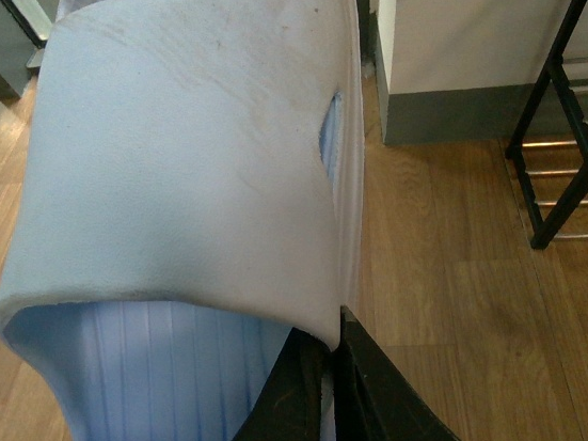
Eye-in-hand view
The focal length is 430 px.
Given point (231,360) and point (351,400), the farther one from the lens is point (231,360).
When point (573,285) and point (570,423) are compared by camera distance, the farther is point (573,285).
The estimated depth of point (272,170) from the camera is 8 cm.
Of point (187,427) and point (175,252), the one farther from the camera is point (187,427).
